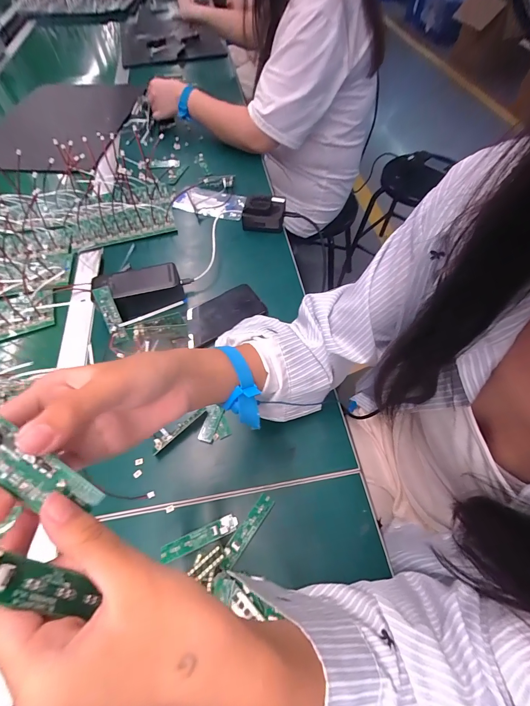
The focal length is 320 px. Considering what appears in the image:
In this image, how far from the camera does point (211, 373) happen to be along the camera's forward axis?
260 mm

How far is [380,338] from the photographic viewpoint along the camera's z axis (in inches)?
13.52

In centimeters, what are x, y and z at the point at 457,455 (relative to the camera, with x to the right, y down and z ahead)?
(18.2, 9.7, 29.8)

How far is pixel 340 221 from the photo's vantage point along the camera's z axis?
1.030m

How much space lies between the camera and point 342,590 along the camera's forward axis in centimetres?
25.6

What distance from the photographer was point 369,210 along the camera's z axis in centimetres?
129.7

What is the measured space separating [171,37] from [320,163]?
2.757 feet

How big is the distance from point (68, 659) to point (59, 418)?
0.094m

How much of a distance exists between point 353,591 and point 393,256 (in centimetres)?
28.8

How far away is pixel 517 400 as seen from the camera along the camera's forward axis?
0.754 feet

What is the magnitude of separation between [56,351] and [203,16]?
42.71 inches

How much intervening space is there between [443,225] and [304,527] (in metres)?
0.324

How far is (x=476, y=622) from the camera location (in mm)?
226

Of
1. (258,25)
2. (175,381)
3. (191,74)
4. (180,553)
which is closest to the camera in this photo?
(175,381)

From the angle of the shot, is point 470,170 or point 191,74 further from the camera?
point 191,74

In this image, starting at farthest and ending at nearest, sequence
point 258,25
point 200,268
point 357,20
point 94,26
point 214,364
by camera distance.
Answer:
1. point 94,26
2. point 258,25
3. point 357,20
4. point 200,268
5. point 214,364

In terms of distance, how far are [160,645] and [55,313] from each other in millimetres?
500

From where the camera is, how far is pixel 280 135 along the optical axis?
70.3cm

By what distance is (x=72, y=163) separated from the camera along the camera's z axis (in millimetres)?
560

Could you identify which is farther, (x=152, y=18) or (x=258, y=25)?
(x=152, y=18)

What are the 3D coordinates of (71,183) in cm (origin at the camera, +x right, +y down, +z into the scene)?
(-36.2, -31.6, 58.9)

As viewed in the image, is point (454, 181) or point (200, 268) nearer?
point (454, 181)

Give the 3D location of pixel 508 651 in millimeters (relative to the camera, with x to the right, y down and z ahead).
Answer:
(153, 188, 199)
